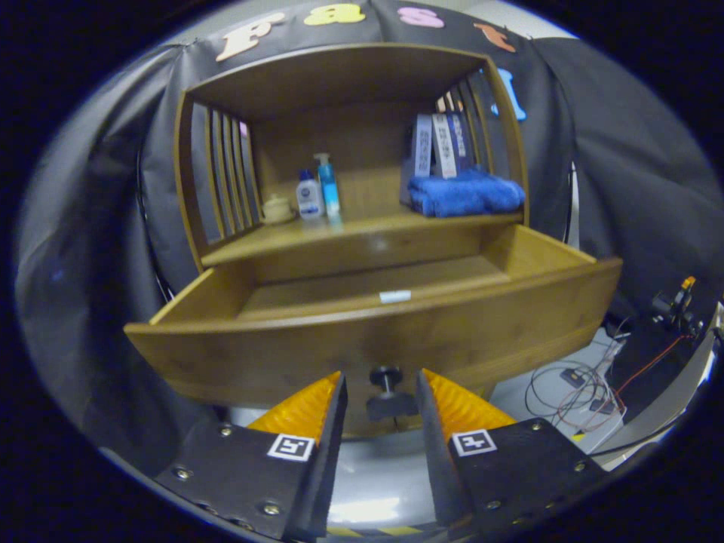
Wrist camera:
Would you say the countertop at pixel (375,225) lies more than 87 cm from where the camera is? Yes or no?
no
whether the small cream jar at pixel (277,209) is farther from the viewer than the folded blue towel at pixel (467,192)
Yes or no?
yes
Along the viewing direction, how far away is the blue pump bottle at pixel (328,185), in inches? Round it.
approximately 23 in
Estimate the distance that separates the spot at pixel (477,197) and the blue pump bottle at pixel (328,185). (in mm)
approximately 381 mm
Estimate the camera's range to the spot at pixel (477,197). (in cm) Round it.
approximately 32 cm
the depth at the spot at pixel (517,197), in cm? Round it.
approximately 31 cm
